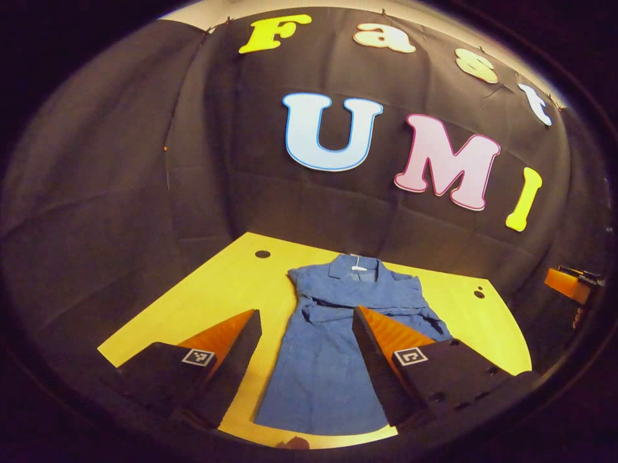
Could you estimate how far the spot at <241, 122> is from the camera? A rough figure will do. 64 centimetres.
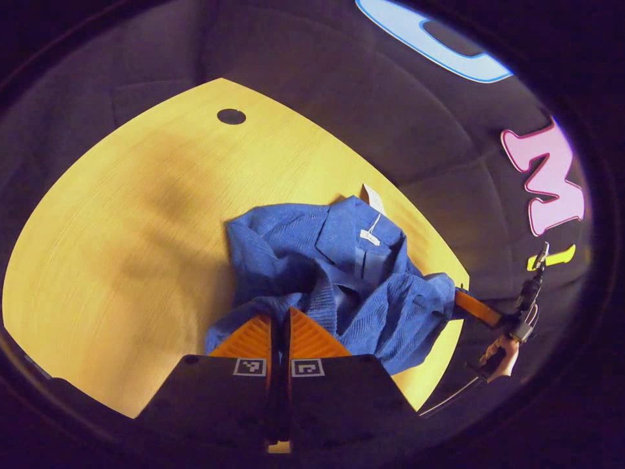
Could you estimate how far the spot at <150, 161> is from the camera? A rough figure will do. 24 centimetres.
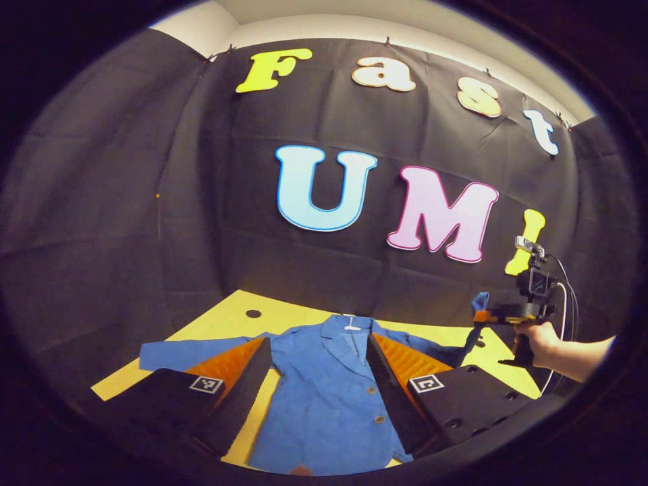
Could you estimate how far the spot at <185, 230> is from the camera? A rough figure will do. 76 centimetres.
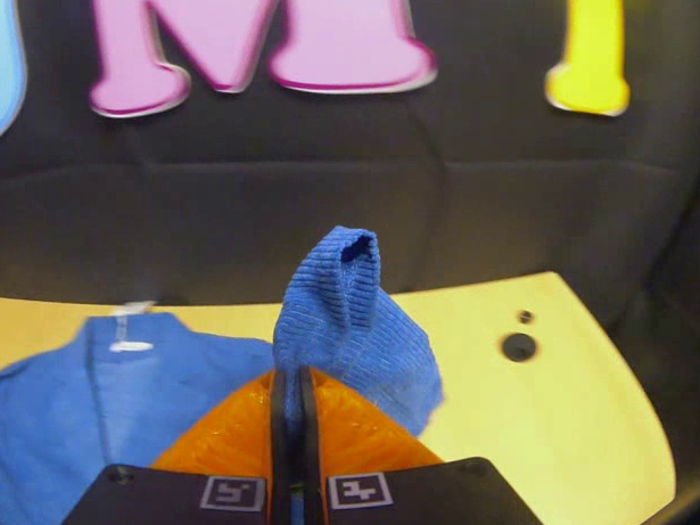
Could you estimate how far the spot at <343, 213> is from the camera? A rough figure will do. 44 centimetres.
